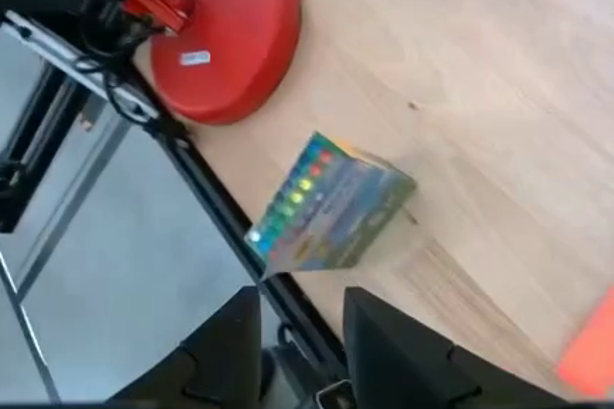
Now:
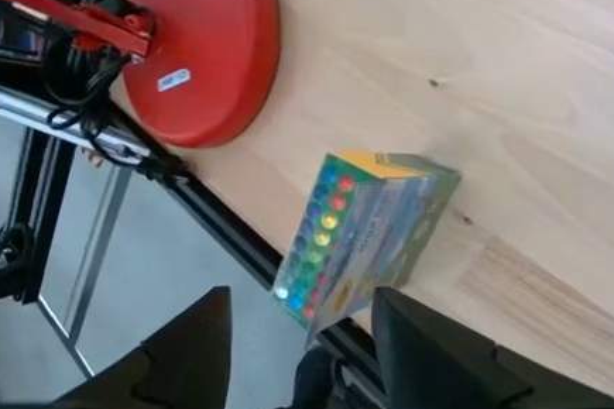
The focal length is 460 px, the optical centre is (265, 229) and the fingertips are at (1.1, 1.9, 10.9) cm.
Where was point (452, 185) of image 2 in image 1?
[408, 189]
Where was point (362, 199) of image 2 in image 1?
[334, 169]
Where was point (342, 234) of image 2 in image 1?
[312, 196]
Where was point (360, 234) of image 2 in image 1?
[327, 199]
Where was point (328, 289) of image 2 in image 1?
[292, 239]
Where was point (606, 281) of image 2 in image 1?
[508, 288]
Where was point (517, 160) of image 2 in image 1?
[462, 180]
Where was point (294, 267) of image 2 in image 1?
[269, 216]
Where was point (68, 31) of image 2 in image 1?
out of view
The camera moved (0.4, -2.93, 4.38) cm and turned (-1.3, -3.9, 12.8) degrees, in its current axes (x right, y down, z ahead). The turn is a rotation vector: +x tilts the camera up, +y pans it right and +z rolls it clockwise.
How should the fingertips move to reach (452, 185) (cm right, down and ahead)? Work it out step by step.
Match in image 1: (408, 189)
Lens distortion: small
With the camera's turn undone = (408, 189) rotated by (1.3, 3.9, -12.8) degrees = (429, 142)
Disparity in y = 142 - 185 = -43 px
Pixels from centre = 142 - 229 = -87 px
Depth = (focal length * move down - pixels from centre * move ahead) / disparity = (460 * (-2.93) - (-87) * 4.38) / (-43) = (-1347.8 - (-381.06)) / (-43) = -966.74 / (-43) = 22.5 cm
Right of the camera = (x - centre x) * depth / focal length = (452 - 265) * 22.5 / 460 = 9.1 cm
Down from the camera = (y - centre y) * depth / focal length = (185 - 229) * 22.5 / 460 = -2.2 cm
Offset = (right, down, depth) - fingertips = (9.1, -2.2, 22.5) - (1.1, 1.9, 10.9) = (8.0, -4.1, 11.6) cm
Would closing now pinch that exact spot? no
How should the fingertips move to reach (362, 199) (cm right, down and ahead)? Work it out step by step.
Match in image 1: (334, 169)
Lens distortion: small
With the camera's turn undone = (334, 169) rotated by (1.3, 3.9, -12.8) degrees = (350, 140)
Disparity in y = 140 - 199 = -59 px
Pixels from centre = 140 - 229 = -89 px
Depth = (focal length * move down - pixels from centre * move ahead) / disparity = (460 * (-2.93) - (-89) * 4.38) / (-59) = (-1347.8 - (-389.82)) / (-59) = -957.98 / (-59) = 16.2 cm
Right of the camera = (x - centre x) * depth / focal length = (362 - 265) * 16.2 / 460 = 3.4 cm
Down from the camera = (y - centre y) * depth / focal length = (199 - 229) * 16.2 / 460 = -1.1 cm
Offset = (right, down, depth) - fingertips = (3.4, -1.1, 16.2) - (1.1, 1.9, 10.9) = (2.3, -3.0, 5.3) cm
Would closing now pinch that exact spot? no
